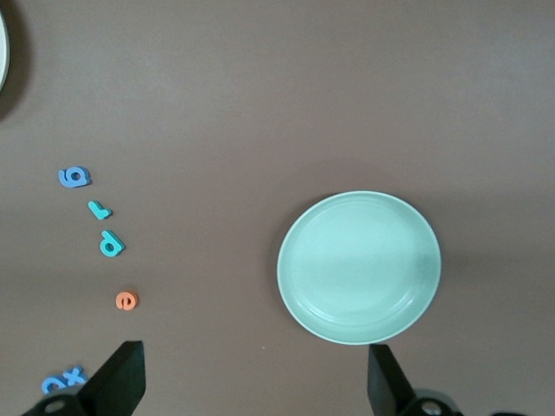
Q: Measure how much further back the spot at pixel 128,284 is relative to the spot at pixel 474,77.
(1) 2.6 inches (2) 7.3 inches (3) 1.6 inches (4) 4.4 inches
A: 1
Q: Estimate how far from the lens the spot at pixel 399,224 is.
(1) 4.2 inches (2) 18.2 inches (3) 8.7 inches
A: 2
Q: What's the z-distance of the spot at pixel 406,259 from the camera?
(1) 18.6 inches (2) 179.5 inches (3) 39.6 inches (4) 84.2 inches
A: 1
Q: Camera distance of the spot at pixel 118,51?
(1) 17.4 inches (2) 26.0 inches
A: 1
